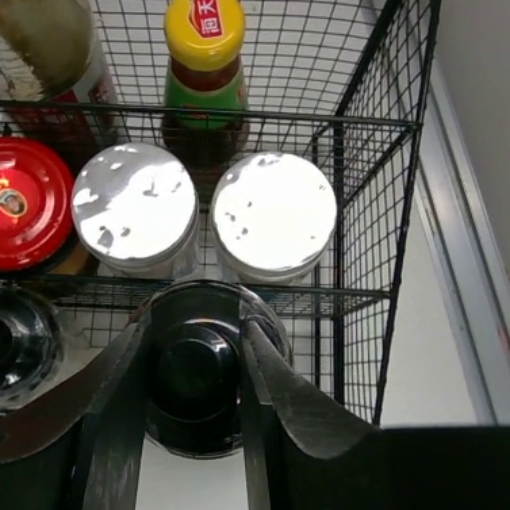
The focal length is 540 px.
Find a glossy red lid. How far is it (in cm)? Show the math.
Position in the image: (4, 192)
Edge pixels: (4, 137), (4, 269)
Size in the image = 269 - 137 = 132 px
Real size ≈ 6.5 cm
Depth = focal length × real size / size in the image = 540 × 6.5 / 132 = 26.6 cm
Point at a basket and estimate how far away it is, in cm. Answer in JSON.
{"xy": [341, 10], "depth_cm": 47.5}
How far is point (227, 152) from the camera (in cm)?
30.4
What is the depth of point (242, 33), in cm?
21.6
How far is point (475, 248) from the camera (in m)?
0.45
